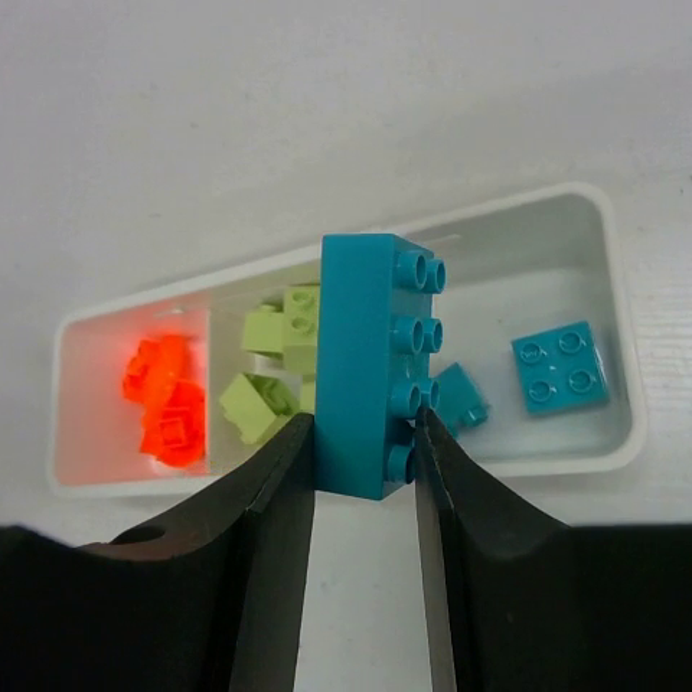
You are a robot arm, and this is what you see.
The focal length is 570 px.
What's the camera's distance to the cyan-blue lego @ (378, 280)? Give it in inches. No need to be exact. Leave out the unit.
5
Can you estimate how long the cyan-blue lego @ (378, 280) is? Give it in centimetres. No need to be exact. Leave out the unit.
6
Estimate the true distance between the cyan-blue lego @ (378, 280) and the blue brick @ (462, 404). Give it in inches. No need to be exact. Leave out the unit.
4
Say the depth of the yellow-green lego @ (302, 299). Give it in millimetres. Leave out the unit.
250
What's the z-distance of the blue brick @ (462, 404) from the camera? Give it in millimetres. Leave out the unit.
228
